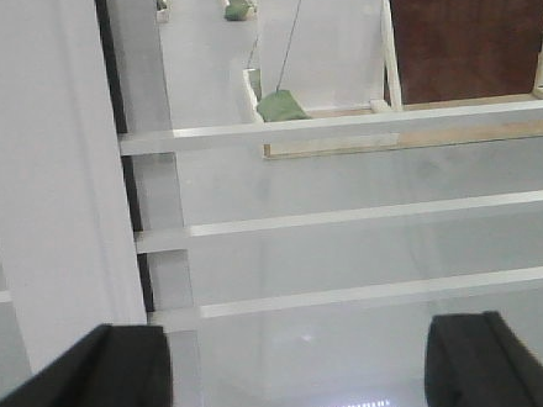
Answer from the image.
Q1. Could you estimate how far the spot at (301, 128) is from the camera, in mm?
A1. 381mm

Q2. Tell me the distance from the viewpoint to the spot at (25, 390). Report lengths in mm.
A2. 91mm

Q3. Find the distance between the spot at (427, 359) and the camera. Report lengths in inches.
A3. 4.6in

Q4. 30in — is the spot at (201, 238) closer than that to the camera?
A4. Yes

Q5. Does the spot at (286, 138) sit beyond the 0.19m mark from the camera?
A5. Yes

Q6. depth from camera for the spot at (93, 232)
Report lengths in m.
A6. 0.350m

